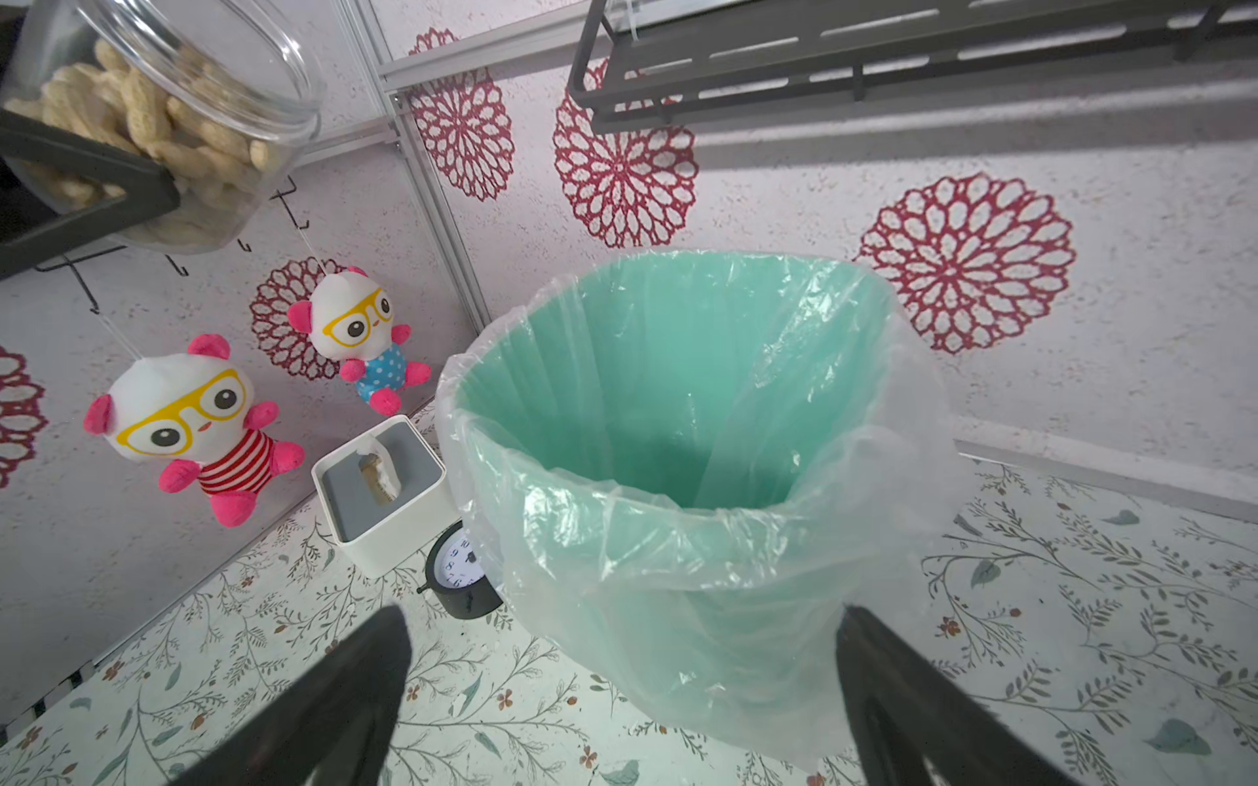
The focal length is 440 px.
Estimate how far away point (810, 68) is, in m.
0.298
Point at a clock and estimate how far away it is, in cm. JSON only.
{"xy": [456, 580], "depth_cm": 43.0}
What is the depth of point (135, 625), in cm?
55.4
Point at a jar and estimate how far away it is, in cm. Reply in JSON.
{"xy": [190, 83], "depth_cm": 17.3}
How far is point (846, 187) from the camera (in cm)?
43.3
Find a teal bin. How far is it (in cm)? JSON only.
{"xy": [701, 454], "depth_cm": 38.6}
